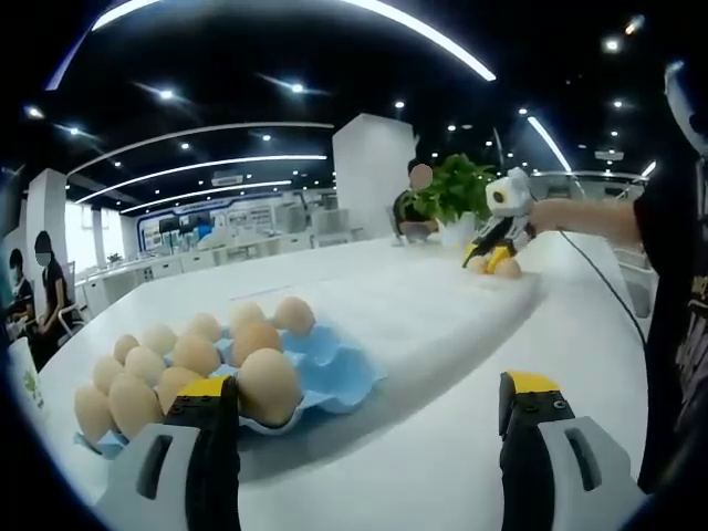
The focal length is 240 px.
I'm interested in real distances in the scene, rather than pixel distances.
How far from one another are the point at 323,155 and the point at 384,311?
5527 mm

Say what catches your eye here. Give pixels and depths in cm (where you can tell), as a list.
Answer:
- blue egg tray (321,354): 17.4 cm
- potted plant (453,188): 69.3 cm
- large white table (575,332)

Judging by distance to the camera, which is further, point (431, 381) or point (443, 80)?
point (443, 80)

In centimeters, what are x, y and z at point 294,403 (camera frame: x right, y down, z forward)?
(-3.7, 7.2, 10.7)

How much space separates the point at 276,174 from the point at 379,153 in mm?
3171

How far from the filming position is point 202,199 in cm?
471.4

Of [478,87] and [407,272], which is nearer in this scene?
[407,272]

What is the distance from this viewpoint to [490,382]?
145 millimetres

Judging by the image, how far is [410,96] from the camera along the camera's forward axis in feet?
9.45

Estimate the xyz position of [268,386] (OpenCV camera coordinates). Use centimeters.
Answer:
(-5.0, 6.1, 10.4)

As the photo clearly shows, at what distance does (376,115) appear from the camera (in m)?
3.15

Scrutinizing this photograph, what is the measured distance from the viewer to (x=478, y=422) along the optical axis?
0.11 meters

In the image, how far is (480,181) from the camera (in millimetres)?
692

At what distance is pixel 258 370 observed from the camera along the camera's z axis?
109 mm

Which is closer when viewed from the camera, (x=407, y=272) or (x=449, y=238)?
(x=407, y=272)

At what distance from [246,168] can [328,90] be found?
3309 millimetres

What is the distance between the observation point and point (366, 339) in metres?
0.18

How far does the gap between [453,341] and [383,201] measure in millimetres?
3332
